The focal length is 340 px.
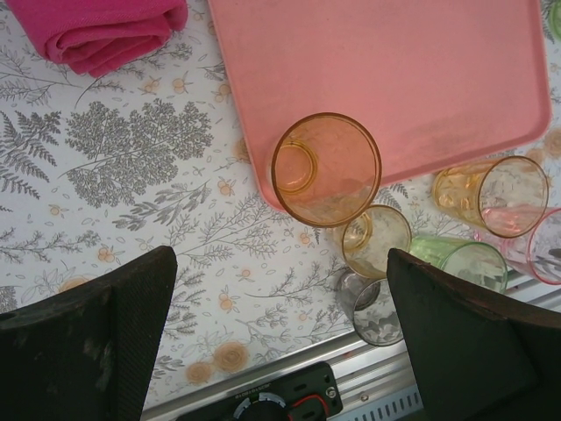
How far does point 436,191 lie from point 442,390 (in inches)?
13.99

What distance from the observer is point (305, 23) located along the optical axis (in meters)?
0.368

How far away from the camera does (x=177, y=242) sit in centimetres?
37.6

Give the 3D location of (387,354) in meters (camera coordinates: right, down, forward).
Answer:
(0.142, 0.186, 0.442)

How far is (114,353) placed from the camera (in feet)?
0.310

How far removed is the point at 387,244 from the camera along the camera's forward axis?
1.236 ft

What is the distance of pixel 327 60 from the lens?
0.377 meters

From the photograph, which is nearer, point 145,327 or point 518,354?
point 518,354

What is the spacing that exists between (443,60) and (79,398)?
460 millimetres

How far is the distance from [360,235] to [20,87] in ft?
1.274

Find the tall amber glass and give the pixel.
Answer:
(326,168)

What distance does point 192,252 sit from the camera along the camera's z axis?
38.0 centimetres

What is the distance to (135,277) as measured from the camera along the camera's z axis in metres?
0.107

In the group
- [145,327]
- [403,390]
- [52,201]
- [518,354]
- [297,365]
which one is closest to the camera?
[518,354]

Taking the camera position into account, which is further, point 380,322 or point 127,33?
point 380,322

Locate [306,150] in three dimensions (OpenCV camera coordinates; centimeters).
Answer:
(3.2, -6.7, 37.7)

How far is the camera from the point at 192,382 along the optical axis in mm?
400

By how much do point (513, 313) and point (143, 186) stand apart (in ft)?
1.146
